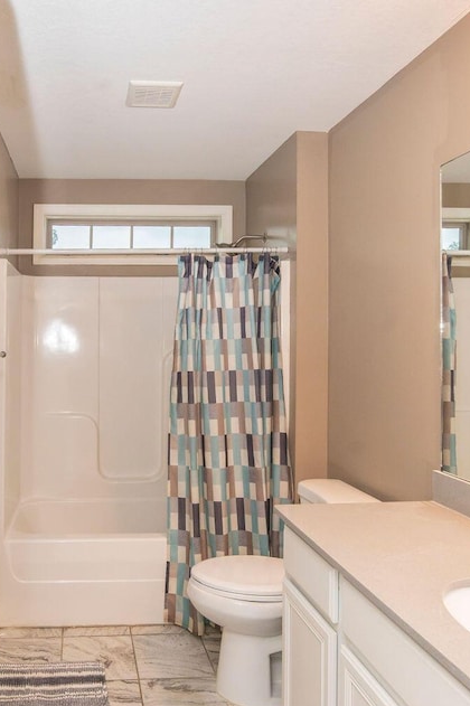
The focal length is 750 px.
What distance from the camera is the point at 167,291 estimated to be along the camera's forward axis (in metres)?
4.52

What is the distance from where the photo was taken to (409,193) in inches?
103

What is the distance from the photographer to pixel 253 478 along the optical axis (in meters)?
3.56

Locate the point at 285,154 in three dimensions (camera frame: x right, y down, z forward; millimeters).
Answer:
(248, -960, 3654)

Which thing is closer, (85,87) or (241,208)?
(85,87)

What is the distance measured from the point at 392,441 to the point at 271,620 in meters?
0.78

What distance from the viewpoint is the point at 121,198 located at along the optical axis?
176 inches

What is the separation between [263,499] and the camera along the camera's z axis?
3551 mm

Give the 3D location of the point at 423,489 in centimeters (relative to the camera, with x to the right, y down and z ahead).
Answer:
(64, 46, 250)

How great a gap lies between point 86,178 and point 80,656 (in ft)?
8.70

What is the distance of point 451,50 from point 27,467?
126 inches

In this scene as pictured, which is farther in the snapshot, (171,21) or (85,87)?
(85,87)

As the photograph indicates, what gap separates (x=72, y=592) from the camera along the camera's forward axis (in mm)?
3536

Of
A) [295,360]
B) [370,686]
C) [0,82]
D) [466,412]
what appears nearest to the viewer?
[370,686]

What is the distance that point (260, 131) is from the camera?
138 inches

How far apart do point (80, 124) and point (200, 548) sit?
2047 mm

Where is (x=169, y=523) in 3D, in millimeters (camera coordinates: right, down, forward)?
(-311, 812, 3542)

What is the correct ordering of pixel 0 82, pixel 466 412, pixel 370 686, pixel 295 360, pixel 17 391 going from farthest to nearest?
1. pixel 17 391
2. pixel 295 360
3. pixel 0 82
4. pixel 466 412
5. pixel 370 686

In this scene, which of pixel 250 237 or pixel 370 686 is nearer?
pixel 370 686

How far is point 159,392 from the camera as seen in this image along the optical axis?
14.8ft

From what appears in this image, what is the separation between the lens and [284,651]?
7.34 ft

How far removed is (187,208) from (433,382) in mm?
2471

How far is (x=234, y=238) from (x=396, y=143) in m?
1.92
